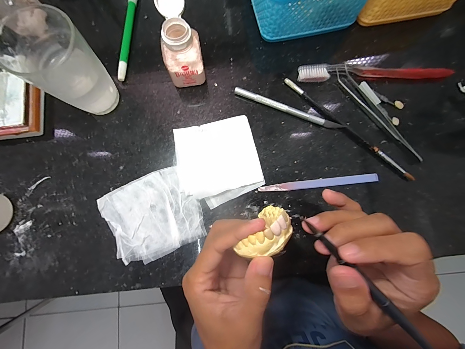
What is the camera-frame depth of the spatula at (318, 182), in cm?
24.7
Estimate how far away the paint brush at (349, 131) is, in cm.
25.6
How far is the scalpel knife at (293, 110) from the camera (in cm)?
26.1
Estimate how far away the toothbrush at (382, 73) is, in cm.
26.5
